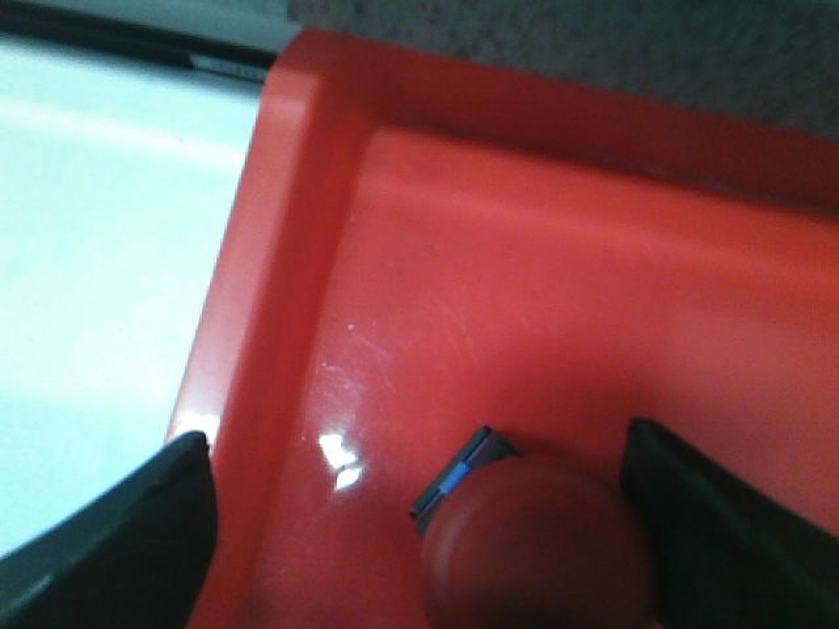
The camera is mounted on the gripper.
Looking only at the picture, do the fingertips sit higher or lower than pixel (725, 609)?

higher

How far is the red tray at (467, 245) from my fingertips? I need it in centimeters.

8.7 centimeters

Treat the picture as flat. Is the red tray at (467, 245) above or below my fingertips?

above

